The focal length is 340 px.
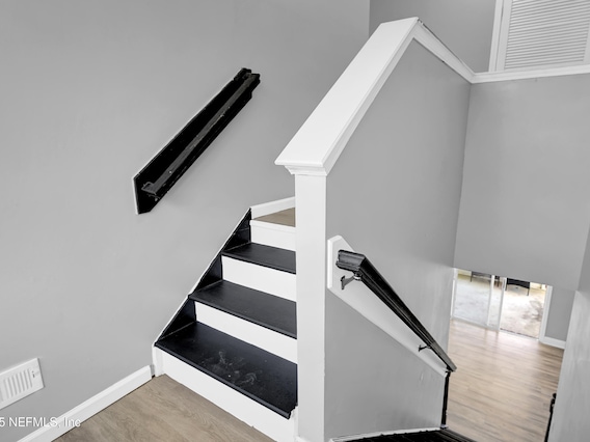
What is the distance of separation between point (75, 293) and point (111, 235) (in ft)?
0.91

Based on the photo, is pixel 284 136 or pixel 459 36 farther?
pixel 459 36

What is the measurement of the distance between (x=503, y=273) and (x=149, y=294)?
262cm

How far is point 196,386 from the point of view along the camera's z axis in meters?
1.65

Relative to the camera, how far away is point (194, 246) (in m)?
1.92

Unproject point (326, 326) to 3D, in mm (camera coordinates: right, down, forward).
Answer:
(109, 360, 1156)

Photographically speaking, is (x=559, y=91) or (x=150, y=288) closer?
(x=150, y=288)

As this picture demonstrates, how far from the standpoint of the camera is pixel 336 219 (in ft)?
3.67

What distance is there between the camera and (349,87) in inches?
46.7

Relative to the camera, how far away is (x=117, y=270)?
1584mm

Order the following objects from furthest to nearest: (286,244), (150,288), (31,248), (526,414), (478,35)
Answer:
(526,414) > (478,35) > (286,244) > (150,288) > (31,248)

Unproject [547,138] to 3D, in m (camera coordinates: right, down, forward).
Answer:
(1.80, -0.59, 2.38)

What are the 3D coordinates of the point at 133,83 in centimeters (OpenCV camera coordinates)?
(-73, -62, 154)

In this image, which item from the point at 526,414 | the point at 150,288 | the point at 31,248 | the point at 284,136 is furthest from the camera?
the point at 526,414

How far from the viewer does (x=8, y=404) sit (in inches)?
50.5

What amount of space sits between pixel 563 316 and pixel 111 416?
7659 millimetres

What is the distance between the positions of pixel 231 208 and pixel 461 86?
1.77 meters

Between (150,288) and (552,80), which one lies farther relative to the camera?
(552,80)

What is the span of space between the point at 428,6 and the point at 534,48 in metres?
1.31

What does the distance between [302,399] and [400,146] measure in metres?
1.12

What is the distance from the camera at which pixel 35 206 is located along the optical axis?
1297 millimetres

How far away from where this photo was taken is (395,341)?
70.2 inches

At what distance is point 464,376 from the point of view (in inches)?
234
